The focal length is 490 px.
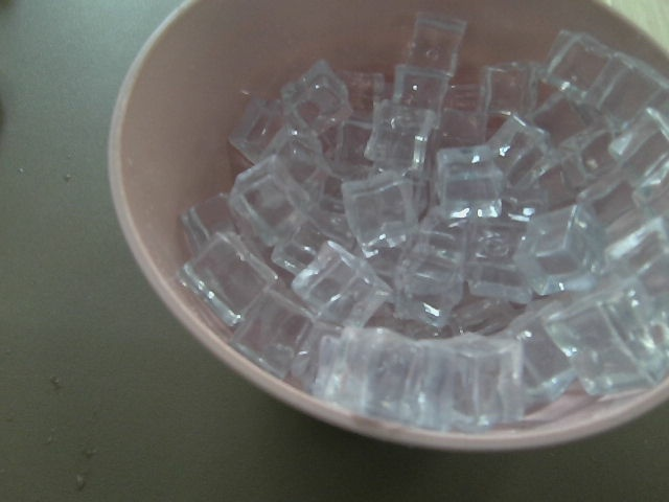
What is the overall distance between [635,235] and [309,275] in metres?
0.111

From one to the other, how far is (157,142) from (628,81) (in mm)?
182

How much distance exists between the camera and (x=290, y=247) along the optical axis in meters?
0.197

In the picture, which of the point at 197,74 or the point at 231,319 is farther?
the point at 197,74

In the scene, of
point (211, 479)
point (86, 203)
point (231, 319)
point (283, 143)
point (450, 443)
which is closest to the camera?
point (450, 443)

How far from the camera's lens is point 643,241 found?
0.155m

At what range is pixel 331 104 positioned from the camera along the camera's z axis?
0.230 meters

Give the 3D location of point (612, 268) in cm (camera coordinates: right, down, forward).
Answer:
(9.1, 0.5, 15.9)

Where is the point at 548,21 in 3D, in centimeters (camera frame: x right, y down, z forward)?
(9.4, -10.2, 21.3)

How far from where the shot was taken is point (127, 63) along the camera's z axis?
11.62 inches

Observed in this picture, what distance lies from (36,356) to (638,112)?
10.43 inches

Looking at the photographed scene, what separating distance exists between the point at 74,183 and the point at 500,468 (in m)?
0.243

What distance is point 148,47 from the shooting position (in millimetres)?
171

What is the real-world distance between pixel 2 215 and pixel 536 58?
26.6cm

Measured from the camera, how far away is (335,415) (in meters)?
0.115

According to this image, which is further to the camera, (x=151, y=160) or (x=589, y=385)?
(x=151, y=160)

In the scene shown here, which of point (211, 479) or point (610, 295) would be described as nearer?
point (610, 295)

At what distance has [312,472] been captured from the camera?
0.192 m

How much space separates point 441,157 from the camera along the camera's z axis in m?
0.213

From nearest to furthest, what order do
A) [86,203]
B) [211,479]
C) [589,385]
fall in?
[589,385]
[211,479]
[86,203]

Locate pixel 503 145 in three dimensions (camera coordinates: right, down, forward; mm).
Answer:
(75, -48, 216)

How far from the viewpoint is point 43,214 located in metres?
0.241

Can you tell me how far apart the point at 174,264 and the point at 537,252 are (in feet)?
0.434
